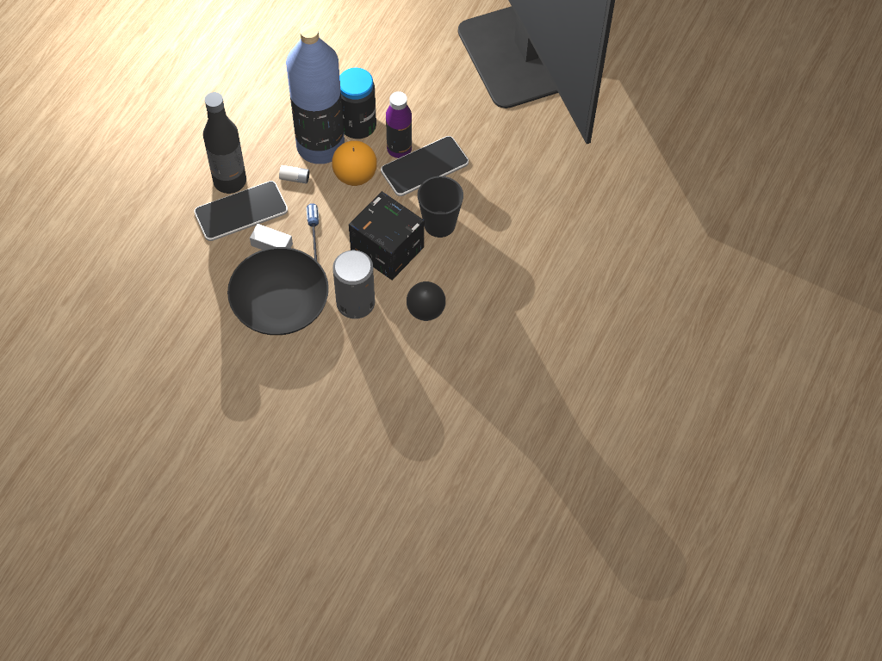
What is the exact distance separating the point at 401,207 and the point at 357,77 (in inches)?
10.31

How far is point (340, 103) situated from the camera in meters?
2.526

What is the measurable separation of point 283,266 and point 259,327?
0.126 metres

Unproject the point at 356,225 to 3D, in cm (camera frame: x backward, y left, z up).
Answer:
(-245.7, 14.3, 17.7)

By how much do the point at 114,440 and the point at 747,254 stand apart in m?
1.122

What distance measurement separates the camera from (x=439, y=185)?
8.264ft

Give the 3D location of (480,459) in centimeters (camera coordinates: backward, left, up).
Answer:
(-234.8, -6.3, -20.8)

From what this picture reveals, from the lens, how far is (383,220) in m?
2.463

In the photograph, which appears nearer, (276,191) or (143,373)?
(143,373)

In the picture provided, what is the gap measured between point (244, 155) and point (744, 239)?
90.6cm

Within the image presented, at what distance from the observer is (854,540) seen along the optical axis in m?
2.288

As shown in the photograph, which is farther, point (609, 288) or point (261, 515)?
point (609, 288)

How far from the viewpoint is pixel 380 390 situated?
7.892ft

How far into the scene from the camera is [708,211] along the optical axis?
2.585 metres

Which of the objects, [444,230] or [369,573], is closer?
[369,573]

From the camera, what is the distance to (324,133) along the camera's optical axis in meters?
2.548

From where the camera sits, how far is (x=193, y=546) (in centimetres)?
227.0
